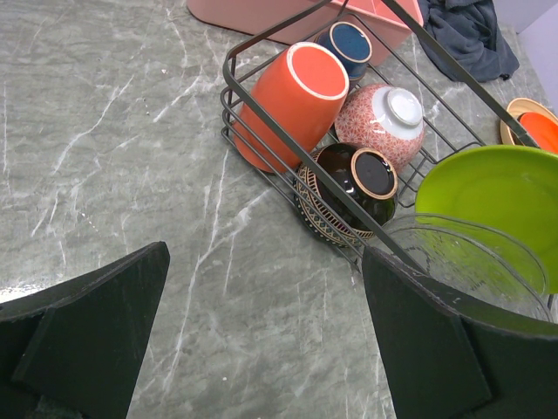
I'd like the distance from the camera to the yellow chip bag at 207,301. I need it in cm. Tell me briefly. This photo doesn't show any yellow chip bag.
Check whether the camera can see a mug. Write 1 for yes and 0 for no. 1
